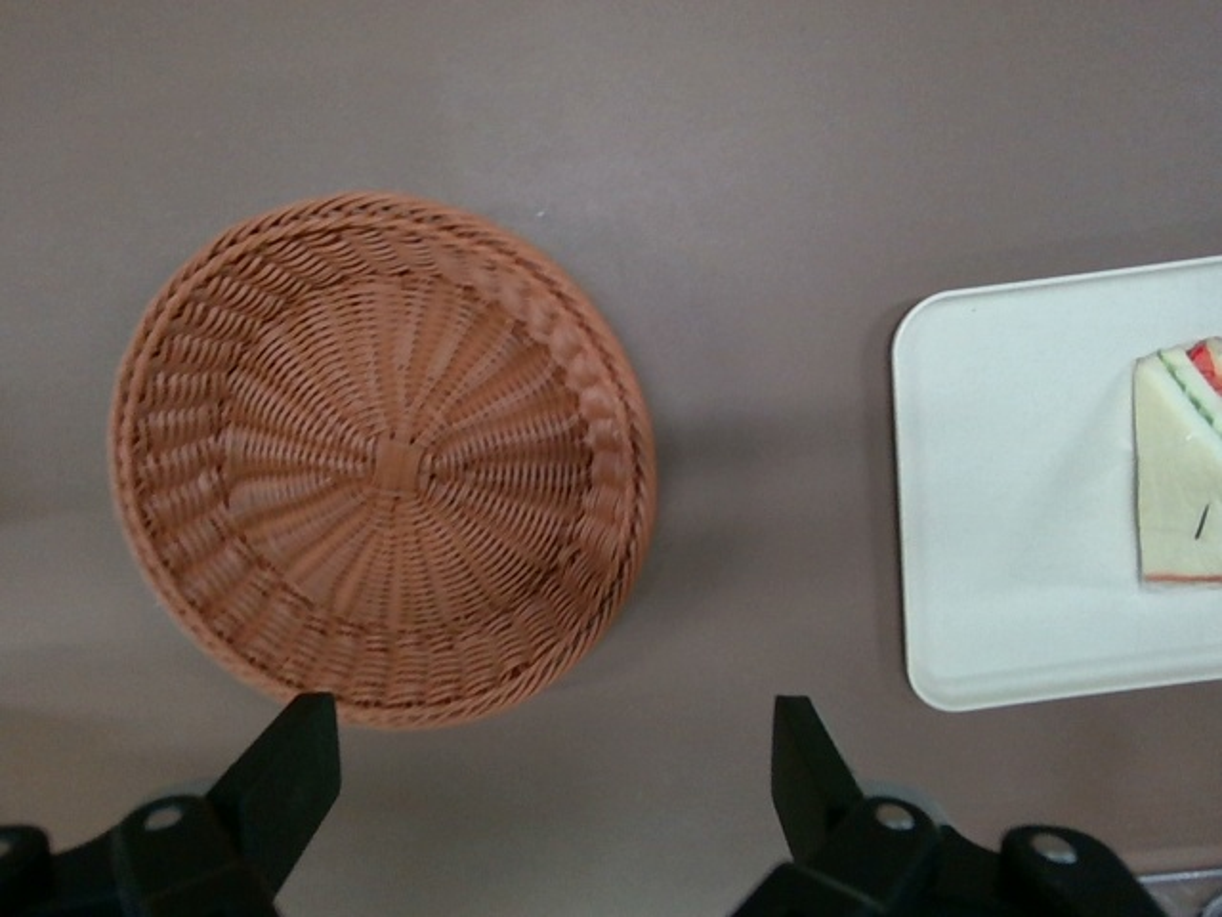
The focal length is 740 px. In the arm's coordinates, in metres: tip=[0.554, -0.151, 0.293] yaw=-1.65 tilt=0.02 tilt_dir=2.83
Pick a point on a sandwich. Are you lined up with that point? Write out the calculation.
Sandwich: at (1184, 469)
Spot straight below the gripper: (594, 473)
Gap right in the picture ≈ 0.333 m
Gap up in the picture ≈ 0.000 m
Picture right, in the arm's axes = (cos(yaw), sin(yaw)) = (cos(-1.65), sin(-1.65)) = (-0.079, -0.997)
Picture up, in the arm's axes = (-sin(yaw), cos(yaw)) = (0.997, -0.079)
Move = gap right · picture right + gap up · picture up = 0.333 · (-0.079, -0.997) + 0.000 · (0.997, -0.079) = (-0.026, -0.332) m
New position = tip + move = (0.554, -0.151) + (-0.026, -0.332) = (0.528, -0.483) m
Distance to move = √((-0.026)² + (-0.332)²) = 0.333 m
Lined up (within 0.02 m)? 0.333 ≥ 0.02, so no
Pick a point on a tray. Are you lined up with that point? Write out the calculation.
Tray: at (993, 514)
Spot straight below the gripper: (594, 473)
Gap right in the picture ≈ 0.247 m
Gap up in the picture ≈ -0.035 m
Picture right, in the arm's axes = (cos(yaw), sin(yaw)) = (cos(-1.65), sin(-1.65)) = (-0.079, -0.997)
Picture up, in the arm's axes = (-sin(yaw), cos(yaw)) = (0.997, -0.079)
Move = gap right · picture right + gap up · picture up = 0.247 · (-0.079, -0.997) + (-0.035) · (0.997, -0.079) = (-0.054, -0.243) m
New position = tip + move = (0.554, -0.151) + (-0.054, -0.243) = (0.500, -0.394) m
Distance to move = √((-0.054)² + (-0.243)²) = 0.249 m
Lined up (within 0.02 m)? 0.249 ≥ 0.02, so no
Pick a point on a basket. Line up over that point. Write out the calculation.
Basket: at (382, 461)
Spot straight below the gripper: (594, 473)
Gap right in the picture ≈ -0.124 m
Gap up in the picture ≈ 0.007 m
Picture right, in the arm's axes = (cos(yaw), sin(yaw)) = (cos(-1.65), sin(-1.65)) = (-0.079, -0.997)
Picture up, in the arm's axes = (-sin(yaw), cos(yaw)) = (0.997, -0.079)
Move = gap right · picture right + gap up · picture up = -0.124 · (-0.079, -0.997) + 0.007 · (0.997, -0.079) = (0.017, 0.123) m
New position = tip + move = (0.554, -0.151) + (0.017, 0.123) = (0.571, -0.028) m
Distance to move = √(0.017² + 0.123²) = 0.124 m
Already lined up (within 0.02 m)? 0.124 ≥ 0.02, so no
